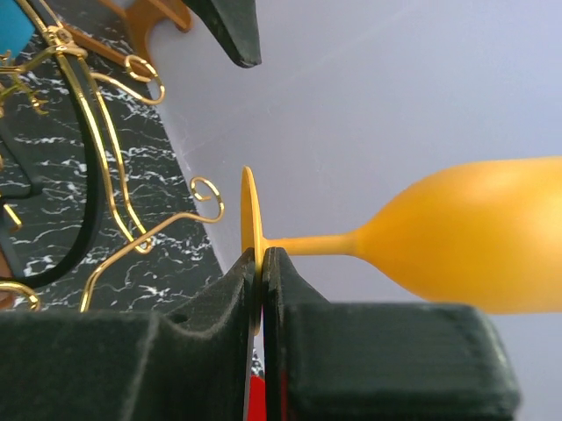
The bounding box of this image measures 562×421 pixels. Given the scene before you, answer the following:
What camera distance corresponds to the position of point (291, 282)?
100mm

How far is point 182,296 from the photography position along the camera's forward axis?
24.47 inches

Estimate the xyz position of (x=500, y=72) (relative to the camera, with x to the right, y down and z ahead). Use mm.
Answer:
(380, -246, 594)

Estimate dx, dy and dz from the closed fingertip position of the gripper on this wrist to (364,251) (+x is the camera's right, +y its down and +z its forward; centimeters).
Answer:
(4.7, 0.1, 1.3)

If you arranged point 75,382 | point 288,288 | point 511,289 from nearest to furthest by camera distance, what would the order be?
point 75,382 → point 288,288 → point 511,289

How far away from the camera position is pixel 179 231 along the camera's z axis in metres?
0.691

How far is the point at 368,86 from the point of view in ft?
2.198

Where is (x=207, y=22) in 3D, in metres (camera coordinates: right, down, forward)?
(-0.032, -0.082, 0.146)

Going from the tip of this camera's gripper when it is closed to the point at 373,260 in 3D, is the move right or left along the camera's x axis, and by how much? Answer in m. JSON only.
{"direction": "right", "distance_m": 0.052}

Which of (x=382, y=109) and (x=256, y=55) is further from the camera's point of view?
(x=382, y=109)

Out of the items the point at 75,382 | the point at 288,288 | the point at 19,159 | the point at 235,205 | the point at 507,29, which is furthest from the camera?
the point at 235,205

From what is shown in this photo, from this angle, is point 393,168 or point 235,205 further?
point 235,205

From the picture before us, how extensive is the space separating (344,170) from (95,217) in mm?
525

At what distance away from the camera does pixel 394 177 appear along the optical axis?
2.176 ft

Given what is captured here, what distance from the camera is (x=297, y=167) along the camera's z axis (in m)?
0.725

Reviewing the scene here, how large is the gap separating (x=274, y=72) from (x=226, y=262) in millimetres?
426

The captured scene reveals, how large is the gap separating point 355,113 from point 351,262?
297 millimetres

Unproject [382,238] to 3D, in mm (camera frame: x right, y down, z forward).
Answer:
(46, 11, 159)

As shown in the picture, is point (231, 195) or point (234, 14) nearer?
point (234, 14)

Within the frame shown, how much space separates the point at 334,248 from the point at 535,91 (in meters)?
0.620

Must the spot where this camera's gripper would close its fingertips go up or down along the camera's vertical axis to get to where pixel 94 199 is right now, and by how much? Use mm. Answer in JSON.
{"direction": "up", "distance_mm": 27}

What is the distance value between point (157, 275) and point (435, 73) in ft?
2.022

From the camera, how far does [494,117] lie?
1.971 ft

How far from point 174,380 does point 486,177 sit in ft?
0.541

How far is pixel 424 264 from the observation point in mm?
153

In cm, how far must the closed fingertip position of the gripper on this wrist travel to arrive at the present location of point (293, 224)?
58.5

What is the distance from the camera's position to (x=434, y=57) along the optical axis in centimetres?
62.9
